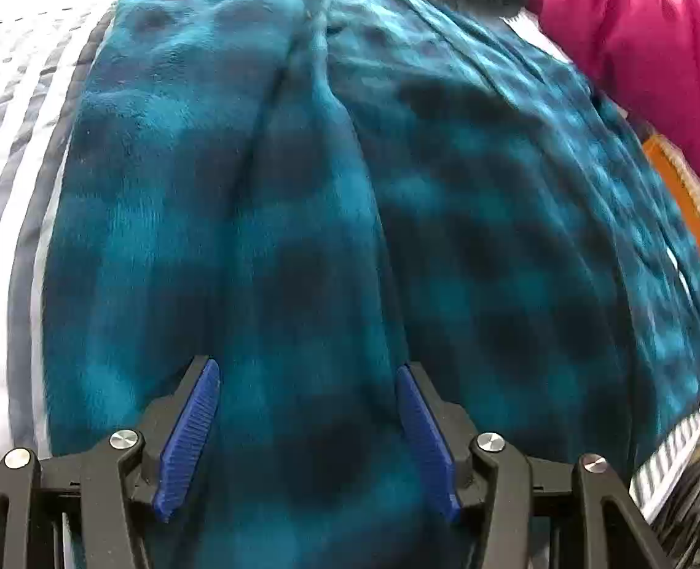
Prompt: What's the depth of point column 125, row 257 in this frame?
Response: Around 10.7cm

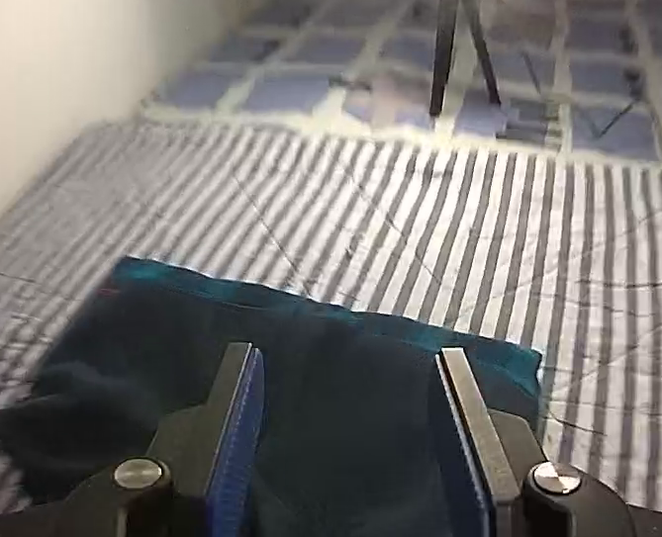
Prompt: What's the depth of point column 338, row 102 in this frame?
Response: Around 77.5cm

